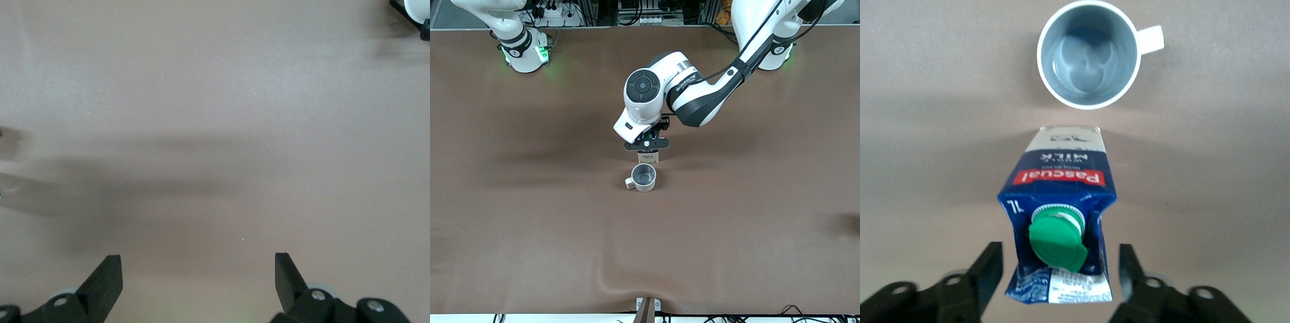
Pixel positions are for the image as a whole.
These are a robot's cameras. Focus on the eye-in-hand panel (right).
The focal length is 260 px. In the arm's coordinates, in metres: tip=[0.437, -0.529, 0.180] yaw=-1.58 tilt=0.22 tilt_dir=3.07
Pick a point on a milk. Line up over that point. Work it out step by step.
Milk: pixel (1062, 209)
Going straight down, the gripper lands at: (1060, 262)
Error right in the image ≈ 0.003 m
Error up in the image ≈ 0.040 m
Image right, in the arm's axes = (cos(yaw), sin(yaw)) = (cos(-1.58), sin(-1.58)) = (-0.009, -1.000)
Image up, in the arm's axes = (-sin(yaw), cos(yaw)) = (1.000, -0.009)
Move = error right × image right + error up × image up = 0.003 × (-0.009, -1.000) + 0.040 × (1.000, -0.009) = (0.040, -0.003) m
New position = tip + move = (0.437, -0.529) + (0.040, -0.003) = (0.477, -0.532) m
Length of the move = √(0.040² + (-0.003)²) = 0.040 m
Already lined up (within 0.02 m)? 0.040 ≥ 0.02, so no
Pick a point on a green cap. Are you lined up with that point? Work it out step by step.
Green cap: pixel (1058, 241)
Going straight down, the gripper lands at: (1060, 262)
Error right in the image ≈ 0.001 m
Error up in the image ≈ 0.026 m
Image right, in the arm's axes = (cos(yaw), sin(yaw)) = (cos(-1.58), sin(-1.58)) = (-0.009, -1.000)
Image up, in the arm's axes = (-sin(yaw), cos(yaw)) = (1.000, -0.009)
Move = error right × image right + error up × image up = 0.001 × (-0.009, -1.000) + 0.026 × (1.000, -0.009) = (0.026, -0.001) m
New position = tip + move = (0.437, -0.529) + (0.026, -0.001) = (0.463, -0.530) m
Length of the move = √(0.026² + (-0.001)²) = 0.026 m
Lined up (within 0.02 m)? 0.026 ≥ 0.02, so no
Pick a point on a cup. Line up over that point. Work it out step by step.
Cup: pixel (1088, 54)
Going straight down, the gripper lands at: (1060, 262)
Error right in the image ≈ 0.025 m
Error up in the image ≈ 0.137 m
Image right, in the arm's axes = (cos(yaw), sin(yaw)) = (cos(-1.58), sin(-1.58)) = (-0.009, -1.000)
Image up, in the arm's axes = (-sin(yaw), cos(yaw)) = (1.000, -0.009)
Move = error right × image right + error up × image up = 0.025 × (-0.009, -1.000) + 0.137 × (1.000, -0.009) = (0.137, -0.026) m
New position = tip + move = (0.437, -0.529) + (0.137, -0.026) = (0.574, -0.555) m
Length of the move = √(0.137² + (-0.026)²) = 0.139 m
Already lined up (within 0.02 m)? 0.139 ≥ 0.02, so no
